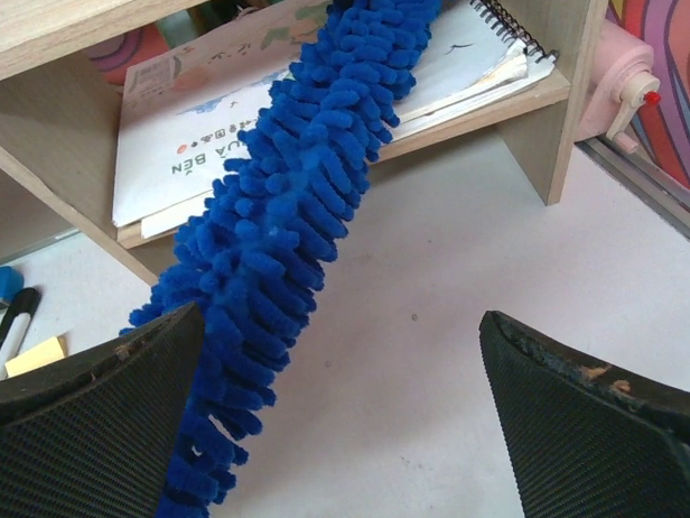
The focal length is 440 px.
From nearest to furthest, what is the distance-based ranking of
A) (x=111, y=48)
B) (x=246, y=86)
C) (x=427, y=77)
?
(x=427, y=77) → (x=246, y=86) → (x=111, y=48)

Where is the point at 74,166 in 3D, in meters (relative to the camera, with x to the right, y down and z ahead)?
(-0.170, -0.058, 0.277)

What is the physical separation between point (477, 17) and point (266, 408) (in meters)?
0.318

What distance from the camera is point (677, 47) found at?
0.350 metres

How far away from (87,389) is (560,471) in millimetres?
98

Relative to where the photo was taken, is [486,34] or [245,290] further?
[486,34]

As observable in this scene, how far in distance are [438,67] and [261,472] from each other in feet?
0.989

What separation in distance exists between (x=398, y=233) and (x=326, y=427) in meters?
0.175

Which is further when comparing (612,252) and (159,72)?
(159,72)

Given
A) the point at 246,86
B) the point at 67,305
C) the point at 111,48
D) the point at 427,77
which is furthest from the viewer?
the point at 111,48

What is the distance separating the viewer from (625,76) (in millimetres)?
363

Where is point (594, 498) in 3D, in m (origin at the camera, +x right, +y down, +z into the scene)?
(0.047, 0.045, 0.082)

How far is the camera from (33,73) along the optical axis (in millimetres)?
264

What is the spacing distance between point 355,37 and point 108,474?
0.766 ft

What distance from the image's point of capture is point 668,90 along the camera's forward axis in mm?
376

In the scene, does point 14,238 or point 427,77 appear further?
point 14,238

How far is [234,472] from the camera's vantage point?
31.8 cm

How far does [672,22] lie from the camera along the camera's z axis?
0.344 m

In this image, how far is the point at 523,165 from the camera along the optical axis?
1.297 ft

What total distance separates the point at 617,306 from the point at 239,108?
12.10 inches

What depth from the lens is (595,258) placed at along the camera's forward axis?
34.2 centimetres

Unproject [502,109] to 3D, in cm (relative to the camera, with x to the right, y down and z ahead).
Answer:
(9.9, -9.4, 28.0)

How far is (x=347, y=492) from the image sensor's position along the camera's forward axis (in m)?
0.295
